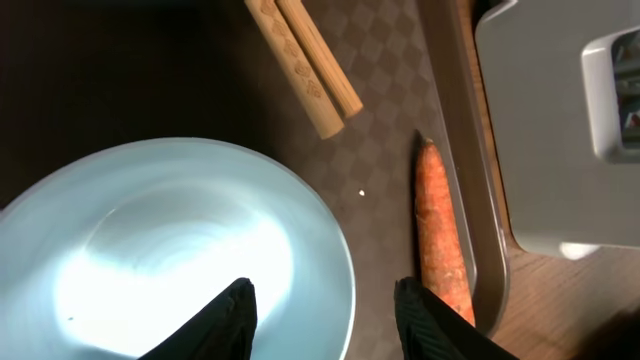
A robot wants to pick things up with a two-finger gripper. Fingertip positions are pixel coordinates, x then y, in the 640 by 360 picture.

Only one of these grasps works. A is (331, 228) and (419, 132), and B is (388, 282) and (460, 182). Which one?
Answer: B

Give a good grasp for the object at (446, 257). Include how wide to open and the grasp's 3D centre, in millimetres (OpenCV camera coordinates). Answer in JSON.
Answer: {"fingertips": [[388, 254], [463, 224]], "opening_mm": 58, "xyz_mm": [63, 35, 193]}

